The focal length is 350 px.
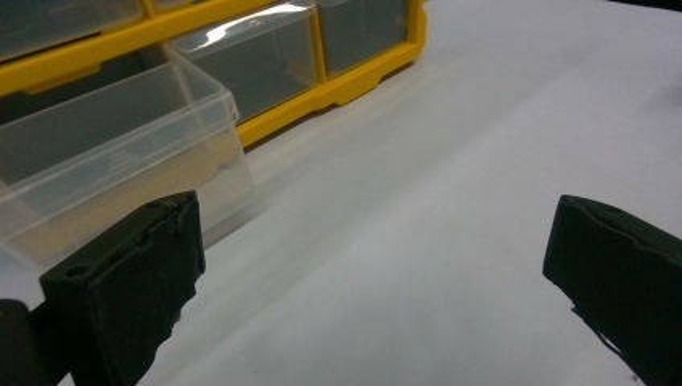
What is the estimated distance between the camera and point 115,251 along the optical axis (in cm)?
6.2

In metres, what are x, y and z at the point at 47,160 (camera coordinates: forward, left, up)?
(0.207, 0.176, 0.020)

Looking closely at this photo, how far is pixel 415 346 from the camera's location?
0.587ft

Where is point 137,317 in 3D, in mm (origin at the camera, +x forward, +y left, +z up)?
(64, 38, -23)

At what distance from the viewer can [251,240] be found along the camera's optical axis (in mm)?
237

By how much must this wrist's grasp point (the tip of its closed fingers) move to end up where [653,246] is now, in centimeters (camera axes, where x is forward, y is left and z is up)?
(-4.8, -4.8, -0.8)

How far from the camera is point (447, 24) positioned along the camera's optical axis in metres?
0.462

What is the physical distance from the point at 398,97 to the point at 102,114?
0.817 feet

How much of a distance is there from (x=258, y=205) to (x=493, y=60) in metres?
0.304

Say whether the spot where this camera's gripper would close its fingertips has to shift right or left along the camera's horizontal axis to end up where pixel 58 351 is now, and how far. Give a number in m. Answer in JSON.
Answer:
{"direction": "left", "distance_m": 0.056}

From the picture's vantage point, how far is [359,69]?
0.343m

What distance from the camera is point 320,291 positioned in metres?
0.205

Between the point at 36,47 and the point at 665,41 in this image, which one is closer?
the point at 36,47

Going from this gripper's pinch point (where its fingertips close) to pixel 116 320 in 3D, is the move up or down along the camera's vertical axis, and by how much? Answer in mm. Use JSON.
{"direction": "down", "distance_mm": 20}

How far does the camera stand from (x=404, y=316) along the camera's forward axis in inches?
7.51

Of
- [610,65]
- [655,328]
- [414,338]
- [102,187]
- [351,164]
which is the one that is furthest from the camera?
[610,65]

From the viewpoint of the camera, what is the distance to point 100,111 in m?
0.205

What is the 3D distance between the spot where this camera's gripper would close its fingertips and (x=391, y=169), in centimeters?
16.7

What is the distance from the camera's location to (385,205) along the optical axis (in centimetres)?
24.9

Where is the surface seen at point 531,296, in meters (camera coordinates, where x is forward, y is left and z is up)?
(0.192, -0.105, -0.057)

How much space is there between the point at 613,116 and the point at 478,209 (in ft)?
0.556

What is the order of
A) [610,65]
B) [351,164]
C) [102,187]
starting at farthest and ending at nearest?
[610,65] → [351,164] → [102,187]

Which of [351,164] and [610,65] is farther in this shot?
[610,65]

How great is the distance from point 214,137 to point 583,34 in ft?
1.458

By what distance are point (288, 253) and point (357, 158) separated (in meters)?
0.102

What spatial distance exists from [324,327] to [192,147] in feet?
0.393
